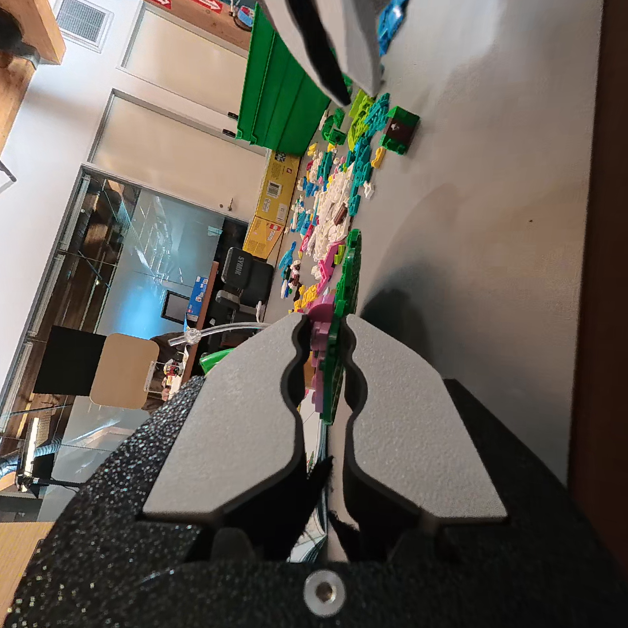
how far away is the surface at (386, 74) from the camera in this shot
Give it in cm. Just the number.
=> 32.6
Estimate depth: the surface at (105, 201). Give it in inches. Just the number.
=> 157.2
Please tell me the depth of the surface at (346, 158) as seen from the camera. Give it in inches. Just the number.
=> 15.1
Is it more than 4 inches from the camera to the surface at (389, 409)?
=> No
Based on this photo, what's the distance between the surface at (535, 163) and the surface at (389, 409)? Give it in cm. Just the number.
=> 10.2
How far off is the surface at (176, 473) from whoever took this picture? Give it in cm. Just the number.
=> 6.8
